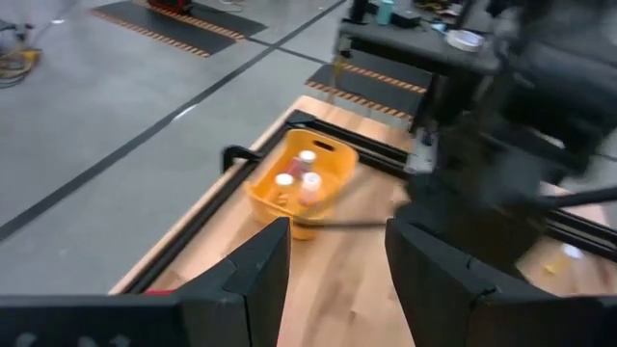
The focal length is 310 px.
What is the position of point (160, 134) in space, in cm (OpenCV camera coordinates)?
(-90.9, -25.4, 187.6)

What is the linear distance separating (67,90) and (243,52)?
1359 millimetres

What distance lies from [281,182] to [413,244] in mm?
458

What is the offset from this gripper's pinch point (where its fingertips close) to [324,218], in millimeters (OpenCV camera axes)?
(10, 45, 372)

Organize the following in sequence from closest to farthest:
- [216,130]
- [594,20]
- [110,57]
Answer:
[594,20]
[216,130]
[110,57]

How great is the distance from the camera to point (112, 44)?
2.560m

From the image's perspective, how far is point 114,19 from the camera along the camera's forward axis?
2889 mm

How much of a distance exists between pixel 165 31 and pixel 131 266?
2.408 meters

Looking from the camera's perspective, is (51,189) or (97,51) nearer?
(51,189)

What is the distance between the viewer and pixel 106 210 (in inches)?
57.20

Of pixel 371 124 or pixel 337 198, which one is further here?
pixel 371 124

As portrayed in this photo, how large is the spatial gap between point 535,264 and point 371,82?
7.464 feet

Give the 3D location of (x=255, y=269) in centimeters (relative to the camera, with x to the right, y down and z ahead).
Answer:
(-1.2, 2.0, 6.8)

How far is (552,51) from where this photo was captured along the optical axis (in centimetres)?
22.2

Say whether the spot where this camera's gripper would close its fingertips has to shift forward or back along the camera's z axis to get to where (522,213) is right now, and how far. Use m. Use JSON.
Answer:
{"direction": "forward", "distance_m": 0.098}

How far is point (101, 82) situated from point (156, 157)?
36.93 inches

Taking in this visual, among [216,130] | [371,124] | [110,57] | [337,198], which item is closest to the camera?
[337,198]

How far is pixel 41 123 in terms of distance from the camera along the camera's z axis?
1807 millimetres

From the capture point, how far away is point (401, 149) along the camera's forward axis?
0.720 m

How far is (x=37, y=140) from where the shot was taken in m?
1.710

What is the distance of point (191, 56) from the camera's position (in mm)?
2603

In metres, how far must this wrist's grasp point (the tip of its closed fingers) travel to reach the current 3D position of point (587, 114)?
0.224

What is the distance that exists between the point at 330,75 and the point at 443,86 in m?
1.906

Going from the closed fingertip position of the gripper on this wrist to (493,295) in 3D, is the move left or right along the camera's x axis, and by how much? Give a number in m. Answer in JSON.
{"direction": "right", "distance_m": 0.024}

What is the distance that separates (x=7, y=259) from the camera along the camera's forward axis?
123.3 centimetres

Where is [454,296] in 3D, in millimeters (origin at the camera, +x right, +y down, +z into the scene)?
(30, 25, 65)

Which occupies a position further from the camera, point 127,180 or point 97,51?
point 97,51
